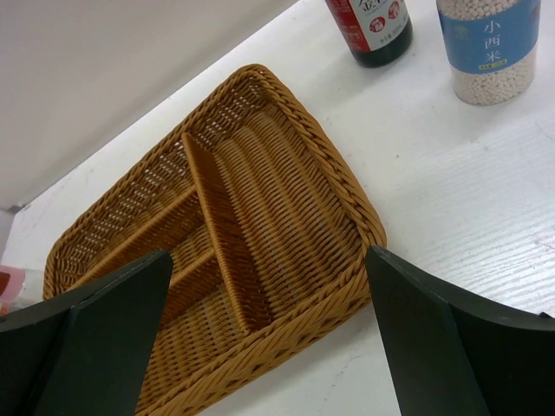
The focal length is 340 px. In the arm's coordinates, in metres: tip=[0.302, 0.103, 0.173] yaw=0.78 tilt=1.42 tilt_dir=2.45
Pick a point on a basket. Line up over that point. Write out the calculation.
Basket: at (263, 217)
Going straight down, the gripper lands at: (350, 300)
Gap right in the image ≈ -0.102 m
Gap up in the image ≈ 0.113 m
Image right, in the arm's axes = (cos(yaw), sin(yaw)) = (cos(0.78), sin(0.78)) = (0.711, 0.703)
Image up, in the arm's axes = (-sin(yaw), cos(yaw)) = (-0.703, 0.711)
Move = gap right × image right + gap up × image up = -0.102 × (0.711, 0.703) + 0.113 × (-0.703, 0.711) = (-0.152, 0.009) m
Goal = tip + move = (0.302, 0.103) + (-0.152, 0.009) = (0.150, 0.112) m
Distance to move = √((-0.152)² + 0.009²) = 0.152 m
Lined up before the move (within 0.02 m)? 0.152 ≥ 0.02, so no
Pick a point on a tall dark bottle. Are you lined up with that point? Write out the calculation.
Tall dark bottle: at (375, 26)
Going straight down, the gripper lands at: (350, 300)
Gap right in the image ≈ 0.054 m
Gap up in the image ≈ 0.245 m
Image right, in the arm's axes = (cos(yaw), sin(yaw)) = (cos(0.78), sin(0.78)) = (0.711, 0.703)
Image up, in the arm's axes = (-sin(yaw), cos(yaw)) = (-0.703, 0.711)
Move = gap right × image right + gap up × image up = 0.054 × (0.711, 0.703) + 0.245 × (-0.703, 0.711) = (-0.134, 0.212) m
Goal = tip + move = (0.302, 0.103) + (-0.134, 0.212) = (0.168, 0.315) m
Distance to move = √((-0.134)² + 0.212²) = 0.251 m
Lined up (within 0.02 m)? 0.251 ≥ 0.02, so no
